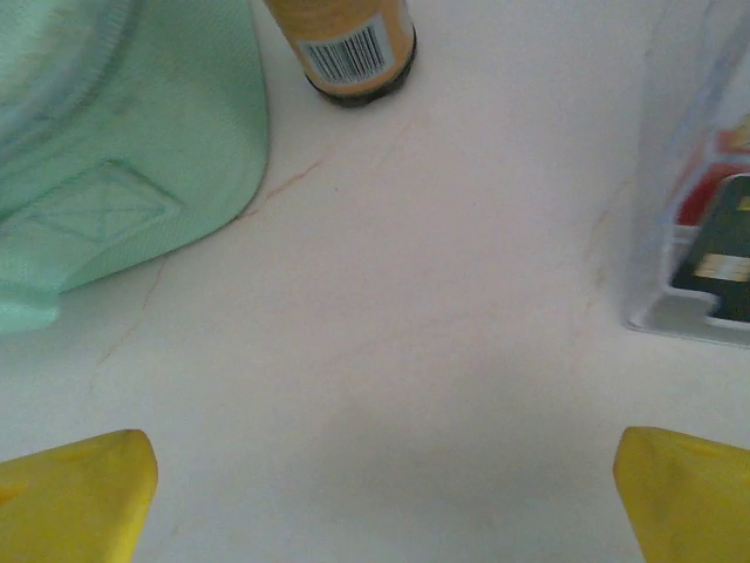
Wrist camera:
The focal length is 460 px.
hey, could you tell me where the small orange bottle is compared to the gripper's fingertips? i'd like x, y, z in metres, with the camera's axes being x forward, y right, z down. 0.051, -0.011, -0.108
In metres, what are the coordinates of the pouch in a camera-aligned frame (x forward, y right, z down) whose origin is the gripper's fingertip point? 0.031, -0.075, -0.073
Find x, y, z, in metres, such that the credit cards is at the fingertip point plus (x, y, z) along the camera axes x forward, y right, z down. 0.014, 0.076, -0.048
